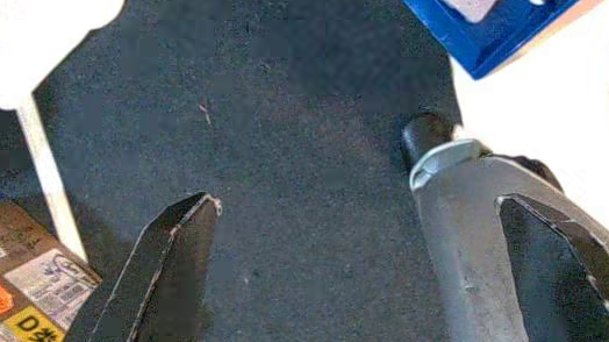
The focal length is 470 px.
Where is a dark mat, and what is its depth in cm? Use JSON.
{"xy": [269, 102], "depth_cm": 65.5}
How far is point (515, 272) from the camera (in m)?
0.10
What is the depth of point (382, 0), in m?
0.61
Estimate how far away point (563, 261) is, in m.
0.08
